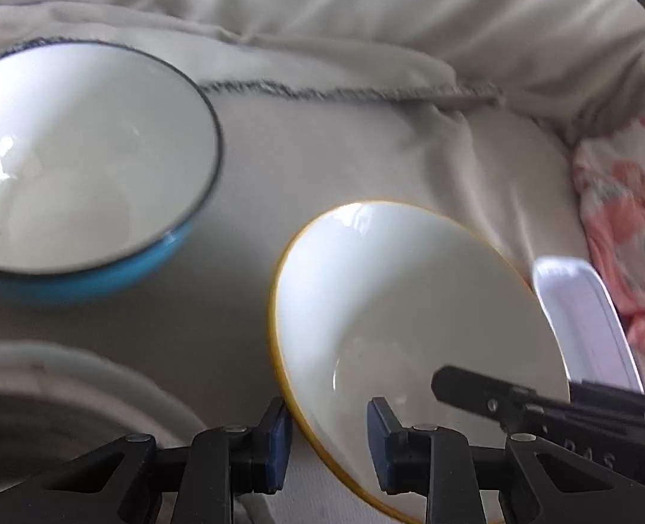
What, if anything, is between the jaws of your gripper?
The rim of a white bowl with a yellow edge is between the jaws.
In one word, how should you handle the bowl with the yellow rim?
Gently
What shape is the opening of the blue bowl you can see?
The opening of the blue bowl is round.
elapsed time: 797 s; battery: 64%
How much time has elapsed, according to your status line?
797 seconds
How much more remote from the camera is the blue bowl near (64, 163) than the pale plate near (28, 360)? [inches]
3.8 in
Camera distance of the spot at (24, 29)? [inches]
10.1 in
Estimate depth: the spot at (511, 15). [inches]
17.4 in
